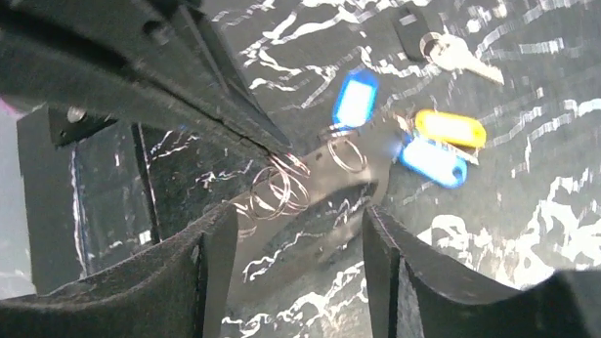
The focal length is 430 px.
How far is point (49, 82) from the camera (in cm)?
13.3
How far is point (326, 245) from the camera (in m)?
0.292
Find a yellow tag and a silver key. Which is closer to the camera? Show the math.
Yellow tag: at (457, 129), depth ≈ 26.9 cm
Silver key: at (451, 56), depth ≈ 30.6 cm
Compare the depths: 26.9 < 30.6
Closer: yellow tag
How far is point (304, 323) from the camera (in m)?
0.282
